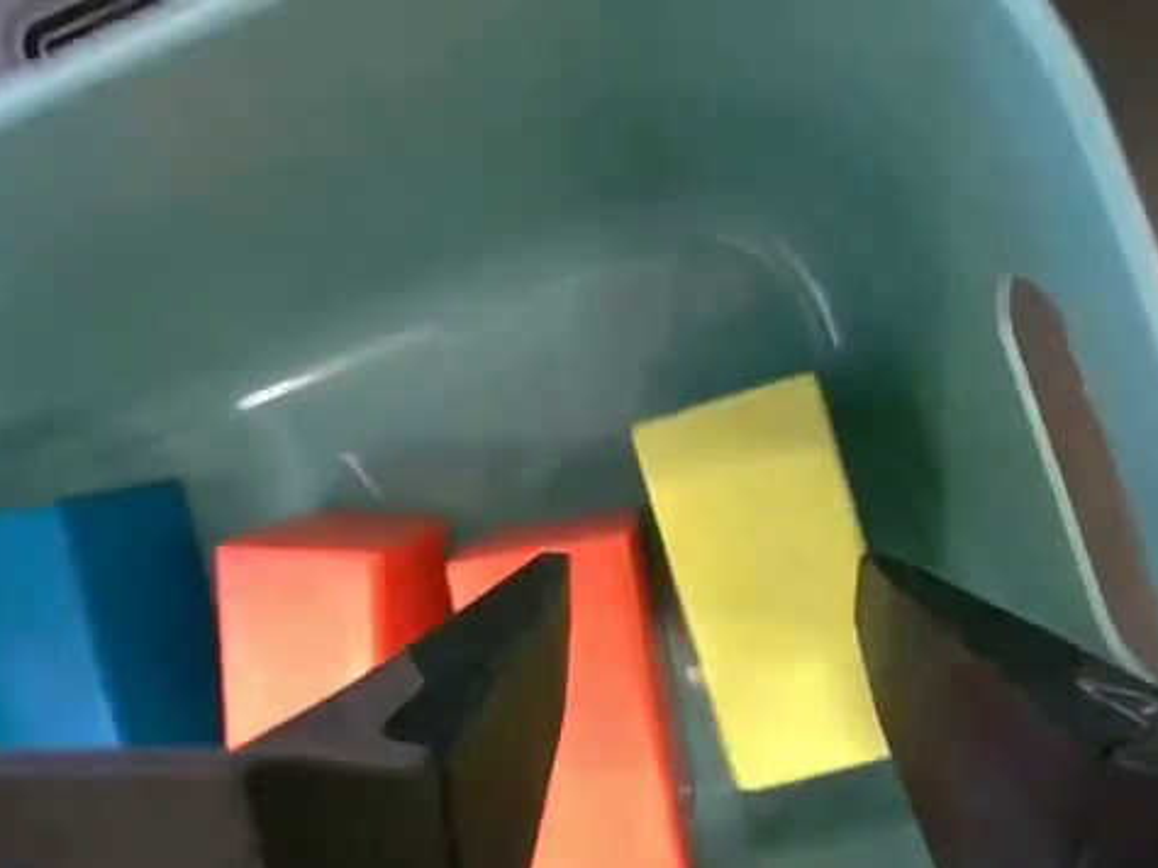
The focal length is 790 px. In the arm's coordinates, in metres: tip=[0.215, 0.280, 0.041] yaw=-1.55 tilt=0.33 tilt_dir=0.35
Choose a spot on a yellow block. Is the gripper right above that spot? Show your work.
Yellow block: pixel (749, 488)
Spot straight below the gripper: (719, 574)
Error right in the image ≈ 0.004 m
Error up in the image ≈ 0.013 m
Image right, in the arm's axes = (cos(yaw), sin(yaw)) = (cos(-1.55), sin(-1.55)) = (0.021, -1.000)
Image up, in the arm's axes = (-sin(yaw), cos(yaw)) = (1.000, 0.021)
Move = error right · image right + error up · image up = 0.004 · (0.021, -1.000) + 0.013 · (1.000, 0.021) = (0.013, -0.004) m
New position = tip + move = (0.215, 0.280) + (0.013, -0.004) = (0.228, 0.276) m
Length of the move = √(0.013² + (-0.004)²) = 0.014 m
Lined up (within 0.02 m)? 0.014 < 0.02, so yes
